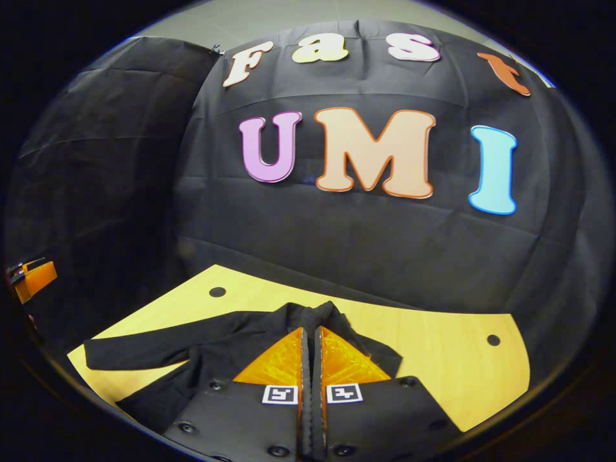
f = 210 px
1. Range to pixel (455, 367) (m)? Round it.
0.29
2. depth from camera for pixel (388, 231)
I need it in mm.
606
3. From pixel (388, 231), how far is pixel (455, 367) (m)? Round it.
0.48
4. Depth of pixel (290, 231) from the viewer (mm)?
767
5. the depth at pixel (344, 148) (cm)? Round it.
59
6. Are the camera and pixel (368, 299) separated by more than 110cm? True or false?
false
